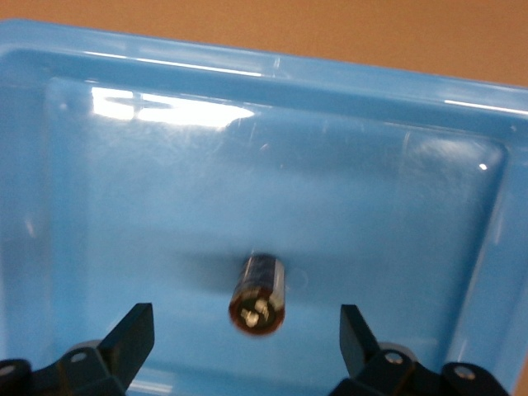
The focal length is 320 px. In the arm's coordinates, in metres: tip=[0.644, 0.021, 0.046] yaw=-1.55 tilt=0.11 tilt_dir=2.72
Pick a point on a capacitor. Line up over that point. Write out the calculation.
Capacitor: pixel (258, 293)
Where the gripper would land: (246, 321)
Gap right in the picture ≈ 0.006 m
Gap up in the picture ≈ 0.015 m
Picture right, in the arm's axes = (cos(yaw), sin(yaw)) = (cos(-1.55), sin(-1.55)) = (0.021, -1.000)
Picture up, in the arm's axes = (-sin(yaw), cos(yaw)) = (1.000, 0.021)
Move = gap right · picture right + gap up · picture up = 0.006 · (0.021, -1.000) + 0.015 · (1.000, 0.021) = (0.015, -0.006) m
Goal = tip + move = (0.644, 0.021) + (0.015, -0.006) = (0.659, 0.015) m
Distance to move = √(0.015² + (-0.006)²) = 0.016 m
Lined up before the move (within 0.02 m)? 0.016 < 0.02, so yes
